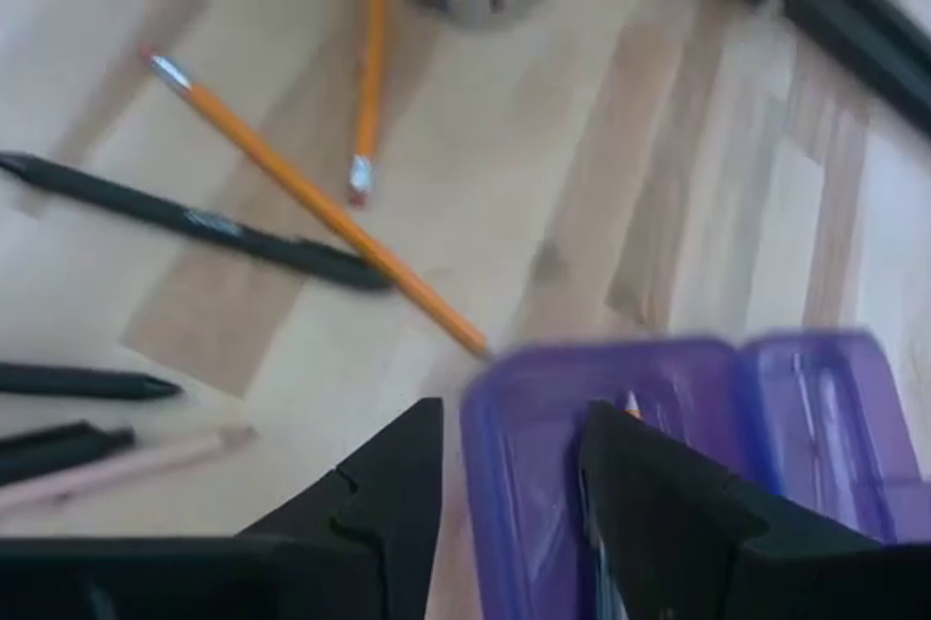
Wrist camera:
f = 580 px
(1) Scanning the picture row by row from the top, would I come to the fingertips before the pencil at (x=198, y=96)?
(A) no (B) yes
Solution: (A) no
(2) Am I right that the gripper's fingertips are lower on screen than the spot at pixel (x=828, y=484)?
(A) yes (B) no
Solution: (B) no
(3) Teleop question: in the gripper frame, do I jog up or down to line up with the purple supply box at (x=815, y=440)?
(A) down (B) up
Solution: (A) down
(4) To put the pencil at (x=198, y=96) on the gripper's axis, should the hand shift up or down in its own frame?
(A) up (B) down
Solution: (A) up
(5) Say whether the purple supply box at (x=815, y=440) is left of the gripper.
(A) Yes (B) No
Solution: (B) No
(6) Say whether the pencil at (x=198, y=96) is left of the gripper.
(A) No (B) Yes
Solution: (B) Yes
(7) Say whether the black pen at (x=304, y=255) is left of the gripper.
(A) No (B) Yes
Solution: (B) Yes
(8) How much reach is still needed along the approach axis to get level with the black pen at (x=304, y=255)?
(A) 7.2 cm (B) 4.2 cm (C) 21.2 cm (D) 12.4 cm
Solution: (D) 12.4 cm
